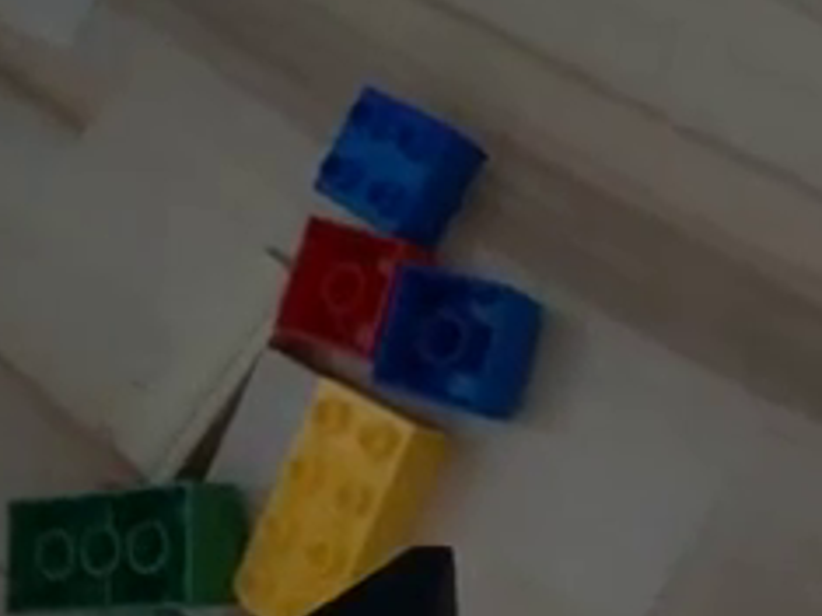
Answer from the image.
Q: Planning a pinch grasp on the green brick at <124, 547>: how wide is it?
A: The green brick at <124, 547>: about 3.0 cm.
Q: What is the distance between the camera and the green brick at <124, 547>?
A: 29.4 cm.
